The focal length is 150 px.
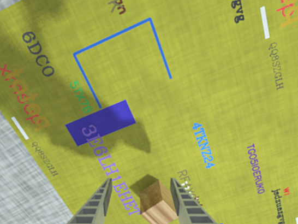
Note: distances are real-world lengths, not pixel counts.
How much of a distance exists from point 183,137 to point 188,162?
0.139 ft

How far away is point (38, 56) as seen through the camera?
0.546 ft

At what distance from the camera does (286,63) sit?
192 millimetres

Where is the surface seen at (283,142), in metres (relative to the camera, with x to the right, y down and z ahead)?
(0.189, 0.044, 0.222)

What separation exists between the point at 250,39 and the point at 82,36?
19.6 cm

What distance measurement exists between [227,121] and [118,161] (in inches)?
6.39

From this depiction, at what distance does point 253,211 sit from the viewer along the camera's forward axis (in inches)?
9.95

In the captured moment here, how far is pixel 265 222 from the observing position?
0.261 m

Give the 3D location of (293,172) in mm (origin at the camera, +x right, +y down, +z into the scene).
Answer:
(218, 92, 237)

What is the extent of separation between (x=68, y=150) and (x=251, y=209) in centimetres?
30.5

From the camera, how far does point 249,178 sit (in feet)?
0.769

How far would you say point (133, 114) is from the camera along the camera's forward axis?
0.194 metres

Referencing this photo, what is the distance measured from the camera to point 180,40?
0.575 ft

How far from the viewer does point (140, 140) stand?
204 millimetres
